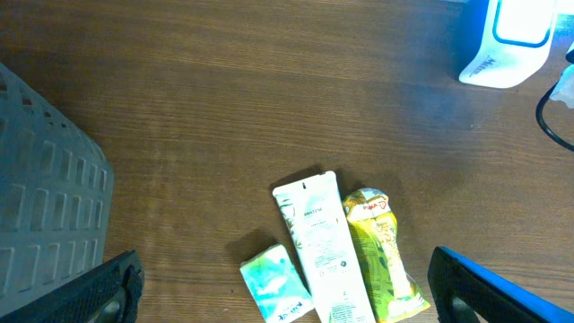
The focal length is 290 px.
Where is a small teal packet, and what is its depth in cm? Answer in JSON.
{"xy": [282, 296], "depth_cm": 30.3}
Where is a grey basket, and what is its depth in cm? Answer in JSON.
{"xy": [56, 173], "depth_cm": 21.4}
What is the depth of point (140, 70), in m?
0.376
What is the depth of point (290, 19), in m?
0.414
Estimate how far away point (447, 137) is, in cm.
39.5
